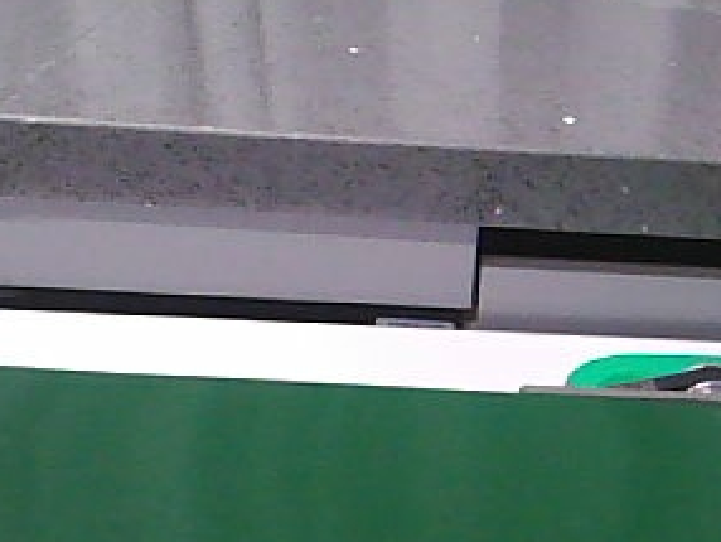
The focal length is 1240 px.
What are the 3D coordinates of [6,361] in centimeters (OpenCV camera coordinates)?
(-15.4, 4.0, 55.9)

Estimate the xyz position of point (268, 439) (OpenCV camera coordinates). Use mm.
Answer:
(-28, 51, 375)

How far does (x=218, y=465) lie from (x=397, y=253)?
0.243 m

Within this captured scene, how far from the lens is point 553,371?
0.562 meters

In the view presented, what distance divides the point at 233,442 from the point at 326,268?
229mm

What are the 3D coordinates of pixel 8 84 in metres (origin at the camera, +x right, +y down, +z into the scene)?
(-0.166, -0.088, 0.617)

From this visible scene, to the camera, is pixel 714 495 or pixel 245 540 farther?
pixel 714 495

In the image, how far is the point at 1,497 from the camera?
1.136 ft

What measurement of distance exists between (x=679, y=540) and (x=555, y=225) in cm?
26.0

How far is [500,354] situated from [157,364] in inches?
6.14

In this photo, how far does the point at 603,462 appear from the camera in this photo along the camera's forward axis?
366mm

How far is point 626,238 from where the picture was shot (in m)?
0.588

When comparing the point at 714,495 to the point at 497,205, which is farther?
the point at 497,205

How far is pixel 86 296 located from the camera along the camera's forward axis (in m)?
0.614

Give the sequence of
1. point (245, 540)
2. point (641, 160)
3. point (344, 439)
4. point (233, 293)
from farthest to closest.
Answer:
point (233, 293)
point (641, 160)
point (344, 439)
point (245, 540)

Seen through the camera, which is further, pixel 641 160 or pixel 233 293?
pixel 233 293

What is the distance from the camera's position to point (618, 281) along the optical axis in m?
0.593

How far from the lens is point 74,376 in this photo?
40.8 centimetres

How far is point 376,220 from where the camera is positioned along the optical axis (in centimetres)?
58.0

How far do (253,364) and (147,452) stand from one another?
7.70 inches

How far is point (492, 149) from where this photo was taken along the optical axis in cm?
56.1

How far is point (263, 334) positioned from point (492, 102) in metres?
0.166

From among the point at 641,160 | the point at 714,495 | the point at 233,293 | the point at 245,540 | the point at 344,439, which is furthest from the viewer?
the point at 233,293
